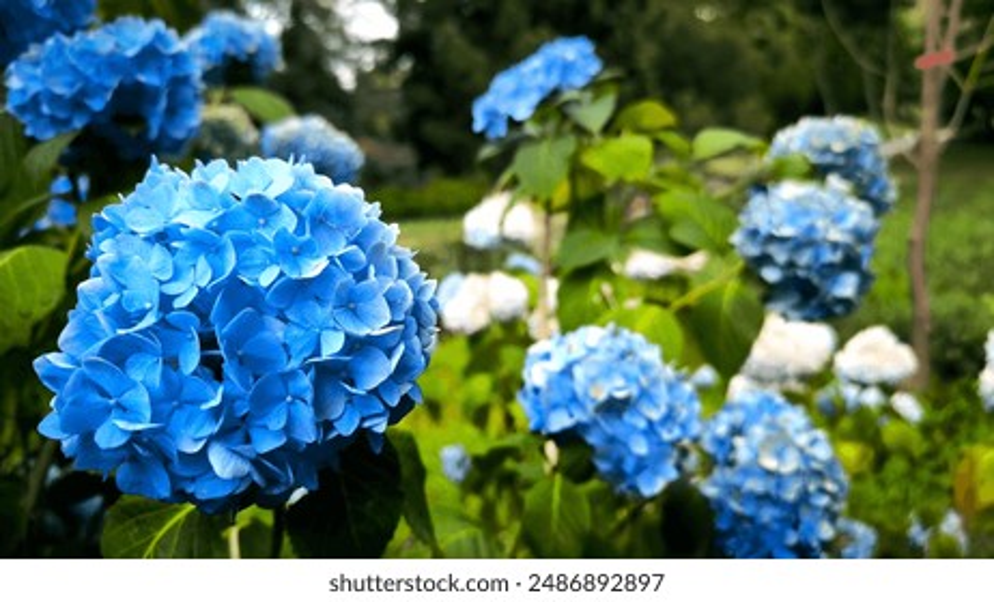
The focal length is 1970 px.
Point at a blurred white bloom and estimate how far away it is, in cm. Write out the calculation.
Location: (788, 351)
Edge pixels: (743, 366), (835, 336)
Span in pixels = √((835 - 743)² + (366 - 336)²) = 97 px
Physical span ≈ 14.0 cm
Distance from the camera = focal length × physical span / span in pixels = 1970 × 14.0 / 97 = 284.3 cm
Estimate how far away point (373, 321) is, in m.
1.384
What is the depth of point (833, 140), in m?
2.275
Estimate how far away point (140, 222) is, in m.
1.400
